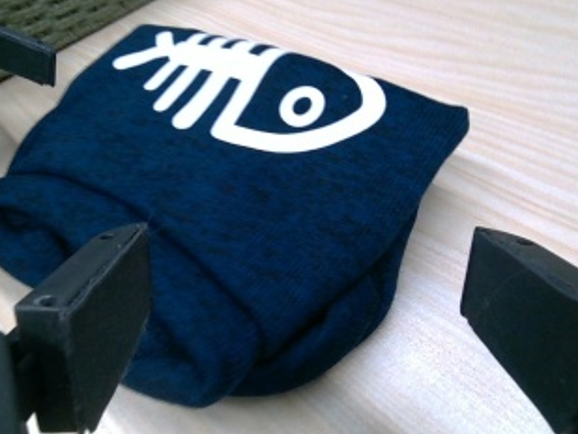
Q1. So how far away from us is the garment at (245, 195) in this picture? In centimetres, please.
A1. About 16.3 centimetres

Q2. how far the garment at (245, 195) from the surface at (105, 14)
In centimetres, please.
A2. About 28.5 centimetres

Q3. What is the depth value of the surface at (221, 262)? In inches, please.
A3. About 5.9 inches

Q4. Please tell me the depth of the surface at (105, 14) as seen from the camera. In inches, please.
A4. About 13.5 inches

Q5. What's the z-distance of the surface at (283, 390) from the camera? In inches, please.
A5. About 5.8 inches

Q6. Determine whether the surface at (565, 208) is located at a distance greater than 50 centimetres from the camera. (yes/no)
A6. No

